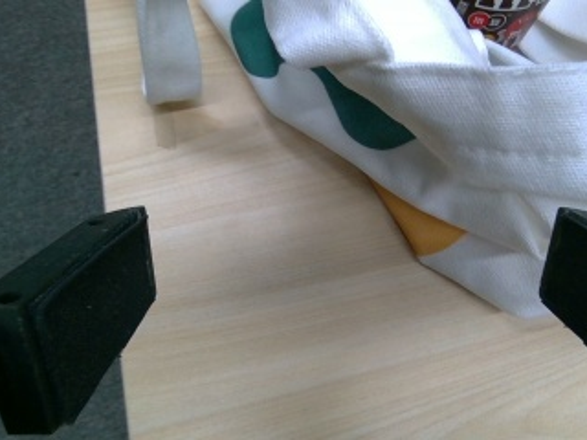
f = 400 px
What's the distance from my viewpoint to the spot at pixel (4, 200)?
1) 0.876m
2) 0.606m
1) 0.876m
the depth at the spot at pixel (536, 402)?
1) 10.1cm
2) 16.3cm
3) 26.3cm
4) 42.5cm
2) 16.3cm
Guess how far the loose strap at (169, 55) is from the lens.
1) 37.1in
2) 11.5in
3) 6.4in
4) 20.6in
3) 6.4in
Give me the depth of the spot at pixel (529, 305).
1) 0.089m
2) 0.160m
2) 0.160m
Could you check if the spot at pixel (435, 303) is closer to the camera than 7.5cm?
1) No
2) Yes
1) No
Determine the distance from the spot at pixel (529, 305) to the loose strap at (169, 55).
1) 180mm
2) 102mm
1) 180mm
